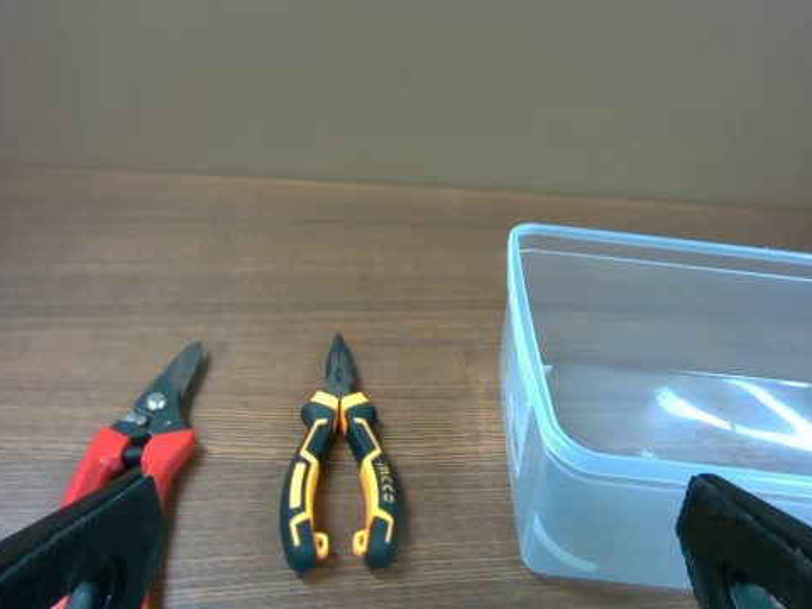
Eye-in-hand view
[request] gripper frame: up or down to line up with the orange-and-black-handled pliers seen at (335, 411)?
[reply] Down.
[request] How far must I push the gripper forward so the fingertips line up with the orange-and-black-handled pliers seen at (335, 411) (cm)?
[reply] 17.7cm.
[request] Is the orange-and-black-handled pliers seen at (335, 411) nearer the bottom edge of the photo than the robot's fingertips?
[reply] No.
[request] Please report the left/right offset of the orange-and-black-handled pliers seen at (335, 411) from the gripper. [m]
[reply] Left 0.050m.
